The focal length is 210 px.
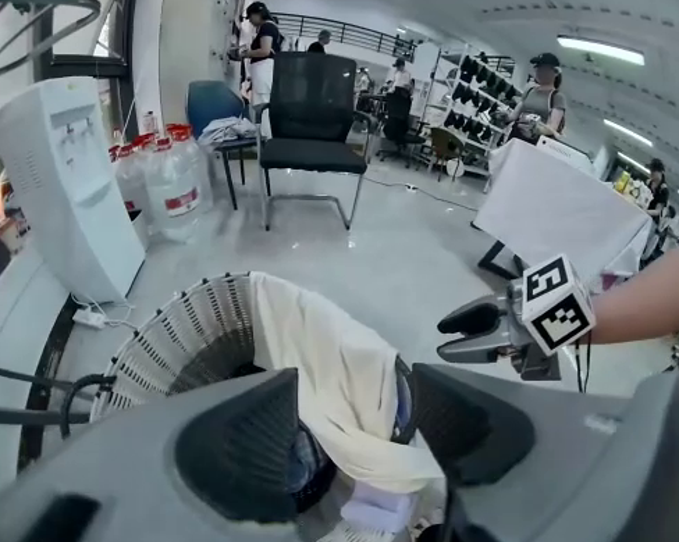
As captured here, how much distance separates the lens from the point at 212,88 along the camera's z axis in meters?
1.009

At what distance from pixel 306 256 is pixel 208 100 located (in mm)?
1225

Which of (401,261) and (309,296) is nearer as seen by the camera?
(309,296)

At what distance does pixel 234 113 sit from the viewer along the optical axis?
116.8 cm

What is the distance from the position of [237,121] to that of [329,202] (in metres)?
0.816

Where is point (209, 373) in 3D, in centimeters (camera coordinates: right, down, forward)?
(-28.7, 22.5, 40.0)

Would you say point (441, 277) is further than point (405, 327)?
Yes

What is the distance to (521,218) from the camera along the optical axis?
0.764 meters

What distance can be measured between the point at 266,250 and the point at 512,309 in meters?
1.008

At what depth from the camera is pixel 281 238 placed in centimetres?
111.6

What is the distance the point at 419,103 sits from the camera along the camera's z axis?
8.850ft

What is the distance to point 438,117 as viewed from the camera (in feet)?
8.225

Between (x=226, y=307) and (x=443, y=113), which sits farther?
(x=443, y=113)

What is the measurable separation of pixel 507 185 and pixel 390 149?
273.3 centimetres

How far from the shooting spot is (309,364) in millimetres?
308

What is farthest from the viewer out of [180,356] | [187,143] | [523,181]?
[187,143]

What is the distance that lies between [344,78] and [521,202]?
3.782ft

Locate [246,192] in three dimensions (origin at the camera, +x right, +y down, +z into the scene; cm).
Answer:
(-70.6, -59.3, 147.6)

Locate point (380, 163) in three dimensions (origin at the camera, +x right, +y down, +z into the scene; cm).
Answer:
(54.8, -146.8, 262.7)

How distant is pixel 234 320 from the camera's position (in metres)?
0.400

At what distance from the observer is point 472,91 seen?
211.5cm

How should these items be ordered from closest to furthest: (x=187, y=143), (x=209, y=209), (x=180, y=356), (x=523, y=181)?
(x=180, y=356) → (x=523, y=181) → (x=187, y=143) → (x=209, y=209)

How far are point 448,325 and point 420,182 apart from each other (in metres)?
2.399
